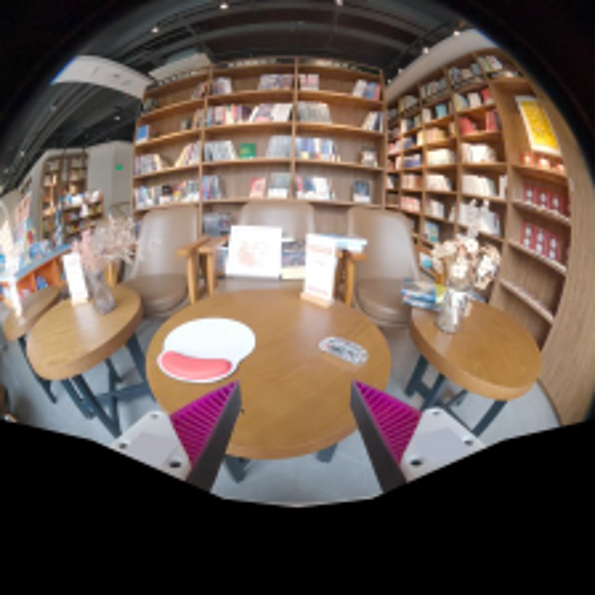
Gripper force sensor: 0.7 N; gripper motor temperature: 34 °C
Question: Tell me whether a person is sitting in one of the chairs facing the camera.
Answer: No, nobody is sitting in those chairs.

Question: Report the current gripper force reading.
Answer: The gripper force reading is 0.7 N.

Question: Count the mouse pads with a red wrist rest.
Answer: One

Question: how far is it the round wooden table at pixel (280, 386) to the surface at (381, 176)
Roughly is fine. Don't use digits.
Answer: Two thousand two hundred forty-two millimetres.

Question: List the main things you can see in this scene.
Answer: Bookshelves, books, tables, chairs, dried flowers, mouse pad, signs

